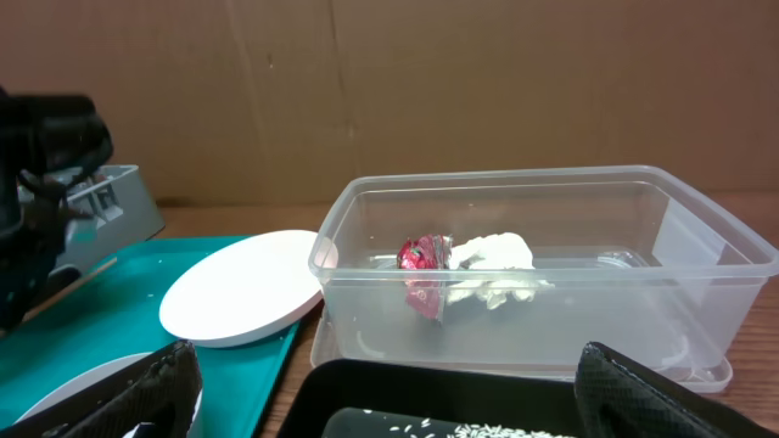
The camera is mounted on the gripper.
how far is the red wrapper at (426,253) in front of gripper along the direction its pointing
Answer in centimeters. 28.1
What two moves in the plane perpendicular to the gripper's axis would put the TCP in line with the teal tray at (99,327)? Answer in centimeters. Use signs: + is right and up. [-30.2, -20.4]
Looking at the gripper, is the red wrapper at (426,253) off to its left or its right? right
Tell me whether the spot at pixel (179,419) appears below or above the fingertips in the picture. below
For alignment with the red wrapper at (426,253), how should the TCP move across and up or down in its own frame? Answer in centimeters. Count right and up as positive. [3.9, -13.1]
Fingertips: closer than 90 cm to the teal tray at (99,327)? yep
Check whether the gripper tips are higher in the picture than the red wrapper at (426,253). nope
